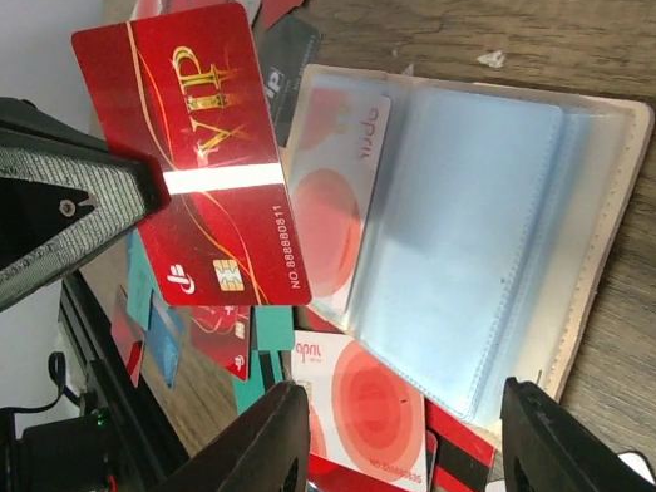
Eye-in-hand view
If someone accidentally deleted half the image and the red VIP credit card located at x=174, y=80 vanished, which half went, left or right? Answer: Left
When adding a border on one side to centre the red VIP credit card located at x=174, y=80, which side gets the border, left or right? Answer: Left
